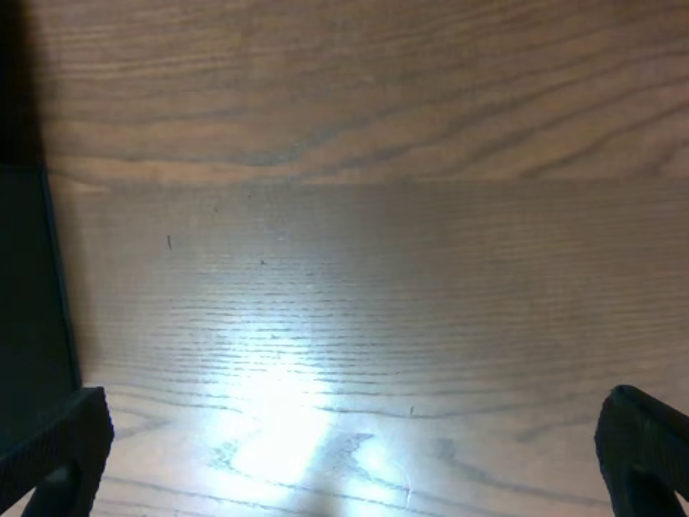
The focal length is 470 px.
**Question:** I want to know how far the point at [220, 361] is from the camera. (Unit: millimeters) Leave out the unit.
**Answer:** 348

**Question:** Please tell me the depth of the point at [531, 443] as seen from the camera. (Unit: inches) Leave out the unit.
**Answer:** 12.8

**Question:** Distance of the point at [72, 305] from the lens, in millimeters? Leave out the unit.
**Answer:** 356

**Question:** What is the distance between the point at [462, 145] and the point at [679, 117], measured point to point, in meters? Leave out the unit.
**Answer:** 0.123

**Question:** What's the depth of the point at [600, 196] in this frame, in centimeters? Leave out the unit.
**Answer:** 29.0

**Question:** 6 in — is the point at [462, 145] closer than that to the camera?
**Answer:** No.

